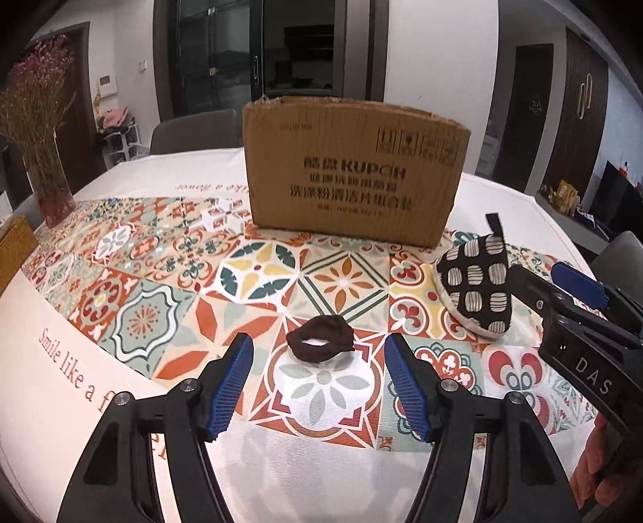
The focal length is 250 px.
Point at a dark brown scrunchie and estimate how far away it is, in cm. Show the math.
Location: (342, 335)
Edges: (291, 349), (351, 327)
Apparent size = √((351 - 291)² + (349 - 327)²) = 64 px
True size ≈ 4.9 cm
Distance = focal length · true size / apparent size = 250 · 4.9 / 64 = 19.1 cm
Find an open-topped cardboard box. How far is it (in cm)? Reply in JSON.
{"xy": [354, 173], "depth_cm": 23.5}
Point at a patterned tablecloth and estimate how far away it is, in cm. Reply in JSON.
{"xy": [257, 274], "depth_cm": 25.0}
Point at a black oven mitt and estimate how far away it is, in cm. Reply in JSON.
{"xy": [476, 282], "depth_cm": 18.8}
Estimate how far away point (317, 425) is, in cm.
14.6
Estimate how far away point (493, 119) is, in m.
2.333
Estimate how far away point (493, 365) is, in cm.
17.1
